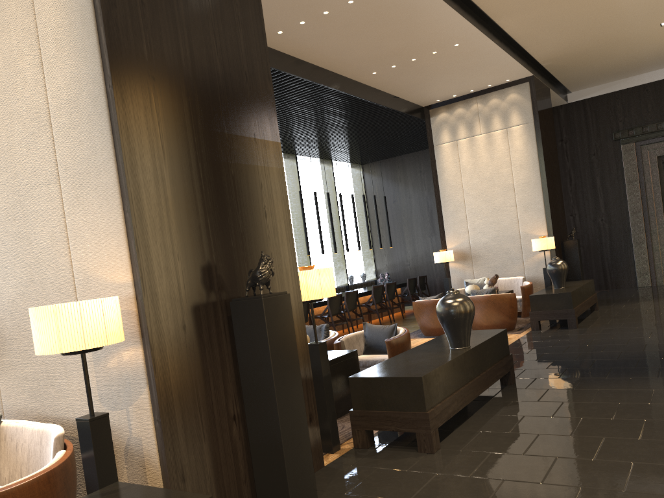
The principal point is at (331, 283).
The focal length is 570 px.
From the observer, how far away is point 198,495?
86.7 inches

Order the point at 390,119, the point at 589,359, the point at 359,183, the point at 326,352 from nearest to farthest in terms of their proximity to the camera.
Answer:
the point at 326,352 → the point at 589,359 → the point at 390,119 → the point at 359,183

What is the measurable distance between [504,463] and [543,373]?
2.41 meters

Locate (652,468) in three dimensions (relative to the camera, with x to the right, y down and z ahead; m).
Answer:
(1.74, 1.00, 3.11)

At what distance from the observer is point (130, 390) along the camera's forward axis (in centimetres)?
291

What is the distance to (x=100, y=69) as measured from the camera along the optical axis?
110 inches

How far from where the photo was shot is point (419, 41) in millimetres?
7772

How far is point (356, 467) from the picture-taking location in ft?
12.2

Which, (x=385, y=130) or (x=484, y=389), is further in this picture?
(x=385, y=130)

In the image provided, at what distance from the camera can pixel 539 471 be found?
10.7 feet

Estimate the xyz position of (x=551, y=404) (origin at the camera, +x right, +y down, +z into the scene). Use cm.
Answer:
(174, 96, 455)

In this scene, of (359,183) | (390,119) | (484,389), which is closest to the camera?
(484,389)

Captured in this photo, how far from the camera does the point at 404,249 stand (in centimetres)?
1513

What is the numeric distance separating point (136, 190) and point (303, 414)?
4.89 ft

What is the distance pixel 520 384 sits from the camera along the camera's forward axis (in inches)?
209

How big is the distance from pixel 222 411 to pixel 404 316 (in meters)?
9.84

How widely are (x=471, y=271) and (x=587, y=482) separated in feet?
27.1

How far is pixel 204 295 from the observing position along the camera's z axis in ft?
10.1

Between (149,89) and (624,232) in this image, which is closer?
(149,89)

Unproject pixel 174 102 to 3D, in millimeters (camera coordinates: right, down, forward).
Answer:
(-832, -958, 3039)

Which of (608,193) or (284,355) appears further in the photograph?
(608,193)

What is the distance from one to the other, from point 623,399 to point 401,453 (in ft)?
6.18

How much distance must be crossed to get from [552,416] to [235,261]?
2619 mm
